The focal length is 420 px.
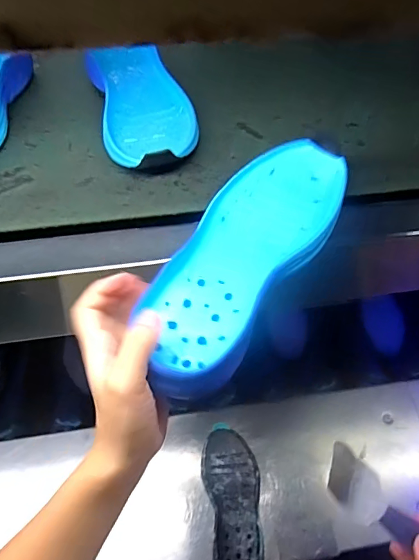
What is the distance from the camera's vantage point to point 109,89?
469mm

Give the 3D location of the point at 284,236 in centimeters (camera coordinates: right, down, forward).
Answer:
(6.2, -3.5, 35.0)

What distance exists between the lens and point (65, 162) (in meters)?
0.44

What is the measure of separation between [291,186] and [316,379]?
0.48 m

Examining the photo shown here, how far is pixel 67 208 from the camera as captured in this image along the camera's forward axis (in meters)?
0.40

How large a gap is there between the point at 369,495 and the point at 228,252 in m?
0.21

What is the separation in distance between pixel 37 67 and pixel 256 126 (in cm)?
28.1

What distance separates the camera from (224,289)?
31.9 cm

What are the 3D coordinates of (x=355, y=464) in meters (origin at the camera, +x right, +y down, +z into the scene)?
(0.107, 0.135, 0.296)

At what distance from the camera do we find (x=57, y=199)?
0.41 meters

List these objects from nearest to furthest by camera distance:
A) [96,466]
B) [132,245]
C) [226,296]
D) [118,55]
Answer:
1. [96,466]
2. [226,296]
3. [132,245]
4. [118,55]

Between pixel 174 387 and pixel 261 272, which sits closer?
pixel 174 387

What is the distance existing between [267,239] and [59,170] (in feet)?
0.73

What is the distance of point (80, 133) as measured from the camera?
0.46 m

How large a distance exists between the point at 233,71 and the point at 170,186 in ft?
0.72

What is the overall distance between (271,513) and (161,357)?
450 mm

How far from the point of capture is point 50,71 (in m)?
0.54

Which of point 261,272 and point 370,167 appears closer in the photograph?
point 261,272

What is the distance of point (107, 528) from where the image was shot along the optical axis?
28.7cm

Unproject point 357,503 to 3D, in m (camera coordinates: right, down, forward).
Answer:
(0.106, 0.161, 0.289)

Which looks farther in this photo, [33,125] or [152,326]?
[33,125]

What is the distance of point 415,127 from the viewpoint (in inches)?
18.90

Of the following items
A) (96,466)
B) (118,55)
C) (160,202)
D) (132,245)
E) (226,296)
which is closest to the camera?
(96,466)
